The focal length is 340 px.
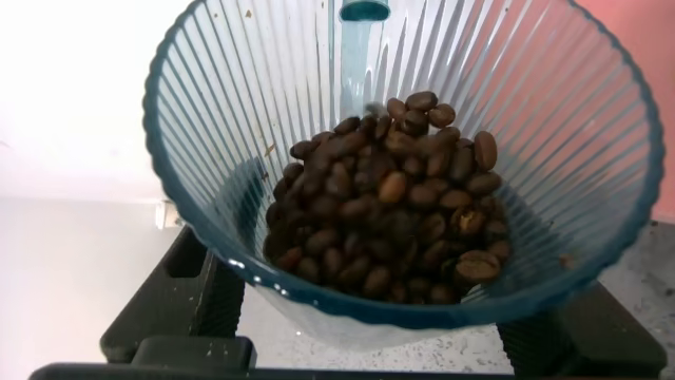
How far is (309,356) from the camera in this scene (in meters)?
0.42

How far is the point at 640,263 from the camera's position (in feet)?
0.54

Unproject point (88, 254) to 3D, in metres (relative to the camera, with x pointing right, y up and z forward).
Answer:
(-0.711, -0.194, 0.988)

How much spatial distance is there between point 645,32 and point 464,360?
8.54 inches

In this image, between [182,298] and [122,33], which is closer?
[182,298]

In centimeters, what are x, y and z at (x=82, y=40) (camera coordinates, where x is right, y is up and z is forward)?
(-25.3, 15.1, 34.3)

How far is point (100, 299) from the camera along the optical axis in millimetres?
993

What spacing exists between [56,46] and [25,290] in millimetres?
866

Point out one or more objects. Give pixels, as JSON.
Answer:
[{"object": "ribbed translucent teal cup", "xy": [237, 116]}, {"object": "solid", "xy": [396, 228]}]

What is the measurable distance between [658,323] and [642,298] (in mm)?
11

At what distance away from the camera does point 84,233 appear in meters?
0.99

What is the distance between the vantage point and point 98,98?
0.45 metres

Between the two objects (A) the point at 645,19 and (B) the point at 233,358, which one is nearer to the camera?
(B) the point at 233,358

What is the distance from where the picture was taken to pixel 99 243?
1011 mm

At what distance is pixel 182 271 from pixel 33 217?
115.0cm

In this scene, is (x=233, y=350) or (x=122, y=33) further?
(x=122, y=33)

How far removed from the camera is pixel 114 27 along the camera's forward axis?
32.4 centimetres

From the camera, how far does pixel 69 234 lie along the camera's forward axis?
96.7 cm
